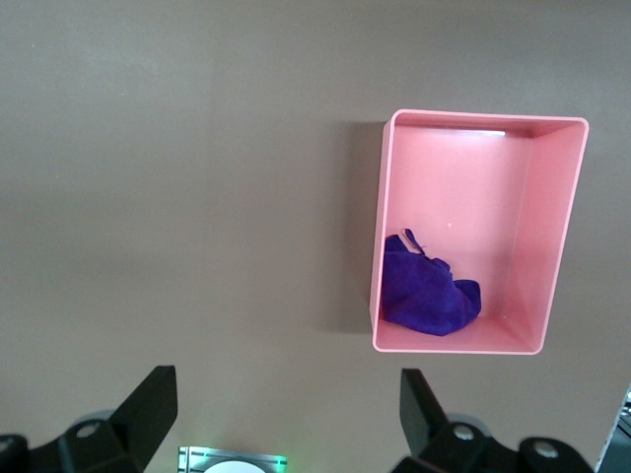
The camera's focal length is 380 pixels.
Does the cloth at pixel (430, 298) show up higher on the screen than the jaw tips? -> yes
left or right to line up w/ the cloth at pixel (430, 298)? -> right
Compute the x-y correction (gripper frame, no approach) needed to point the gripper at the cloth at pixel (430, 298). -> 180 millimetres right / 75 millimetres down
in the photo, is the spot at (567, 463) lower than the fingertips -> yes
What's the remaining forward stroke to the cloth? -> approximately 391 millimetres
